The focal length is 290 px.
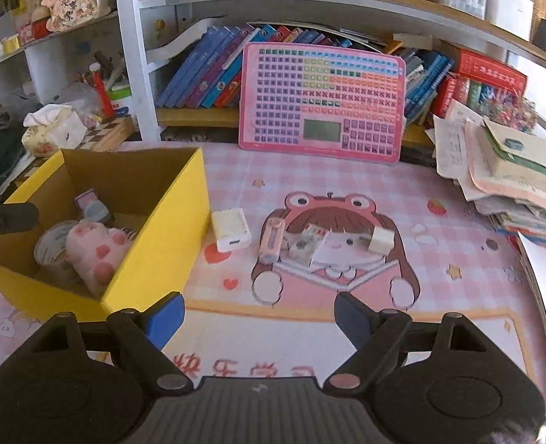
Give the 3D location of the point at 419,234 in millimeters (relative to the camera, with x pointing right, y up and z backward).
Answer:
(219, -17, -401)

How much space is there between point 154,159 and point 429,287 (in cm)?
38.2

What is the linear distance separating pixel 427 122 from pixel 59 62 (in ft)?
3.488

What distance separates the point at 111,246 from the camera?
0.271 m

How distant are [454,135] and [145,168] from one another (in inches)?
21.36

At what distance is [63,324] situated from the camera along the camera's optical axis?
70mm

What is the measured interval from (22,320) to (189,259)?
0.825ft

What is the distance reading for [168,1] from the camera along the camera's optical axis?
49.6cm

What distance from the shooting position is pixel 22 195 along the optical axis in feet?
0.925

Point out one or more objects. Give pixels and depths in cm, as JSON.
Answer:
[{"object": "desk mat", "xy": [465, 280], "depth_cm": 33.5}, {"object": "white charger block", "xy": [231, 229], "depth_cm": 36.2}, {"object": "yellow box", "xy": [158, 256], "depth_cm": 25.0}]

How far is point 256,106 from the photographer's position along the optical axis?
1.744ft

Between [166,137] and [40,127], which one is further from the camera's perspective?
[166,137]

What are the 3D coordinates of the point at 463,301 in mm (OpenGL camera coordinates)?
(246, -100, -310)

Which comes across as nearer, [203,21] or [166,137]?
[203,21]

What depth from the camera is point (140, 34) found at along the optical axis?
44.9 cm

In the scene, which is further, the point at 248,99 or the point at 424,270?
the point at 248,99

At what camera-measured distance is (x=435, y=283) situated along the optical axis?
33.3 centimetres

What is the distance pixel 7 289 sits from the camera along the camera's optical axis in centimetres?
22.3
